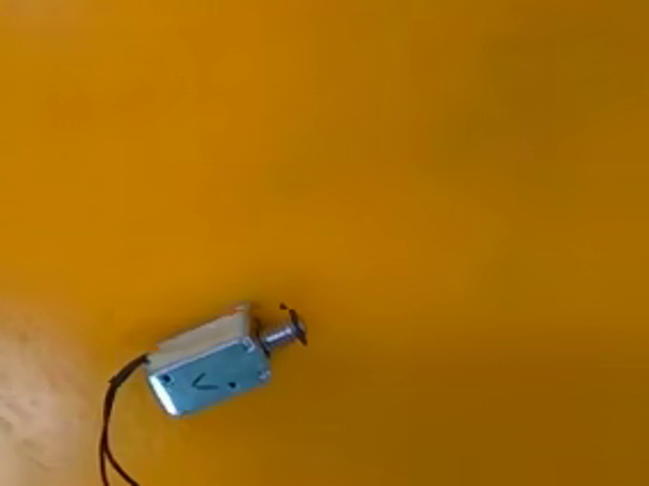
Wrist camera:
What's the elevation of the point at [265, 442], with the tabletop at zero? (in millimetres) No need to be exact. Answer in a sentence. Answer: Measured up from the tabletop, the point at [265, 442] is at 0 mm.
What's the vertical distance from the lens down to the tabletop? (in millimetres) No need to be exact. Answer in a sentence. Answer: The camera is 152 mm above the tabletop.
